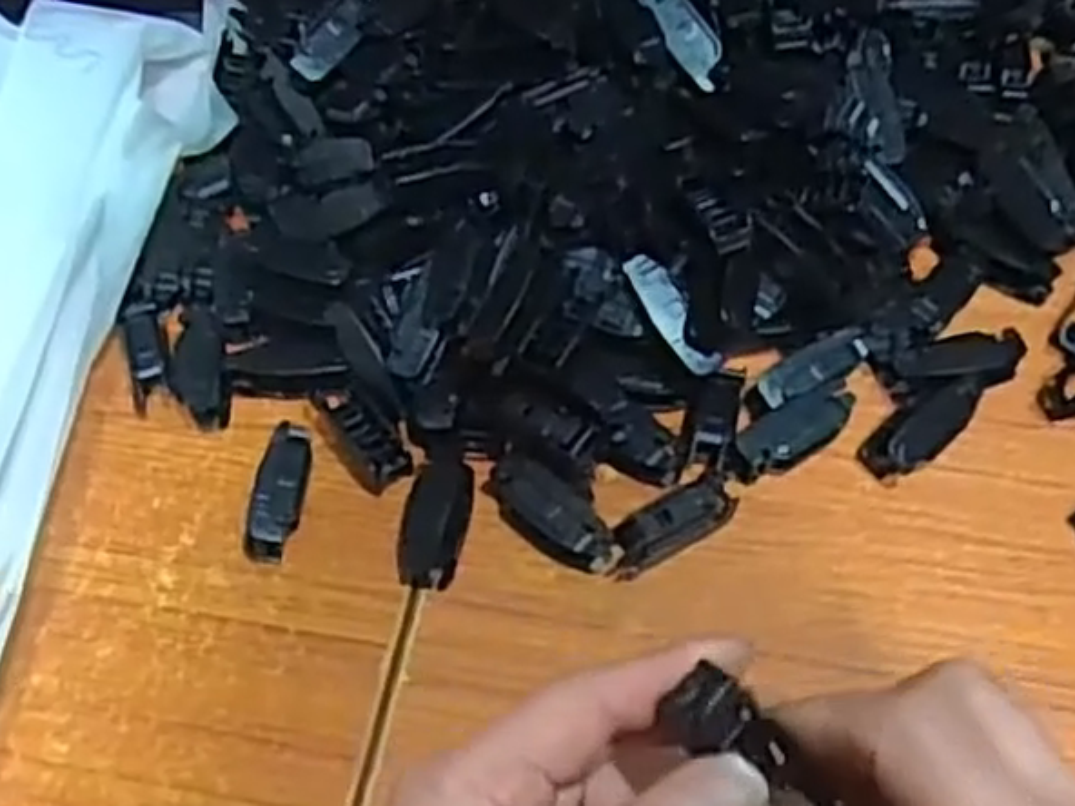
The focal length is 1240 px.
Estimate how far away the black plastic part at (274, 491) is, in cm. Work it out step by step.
Edge pixels: (294, 424), (262, 562)
Physical size: about 5.0 cm
Size in the image = sqrt((294 - 262)^2 + (562 - 424)^2) = 142 px
Distance from the camera = focal length * physical size / size in the image = 1240 * 5.0 / 142 = 43.7 cm
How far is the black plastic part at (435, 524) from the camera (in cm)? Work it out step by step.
Edge pixels: (450, 458), (419, 589)
Physical size: about 4.7 cm
Size in the image = sqrt((450 - 419)^2 + (589 - 458)^2) = 135 px
Distance from the camera = focal length * physical size / size in the image = 1240 * 4.7 / 135 = 43.2 cm
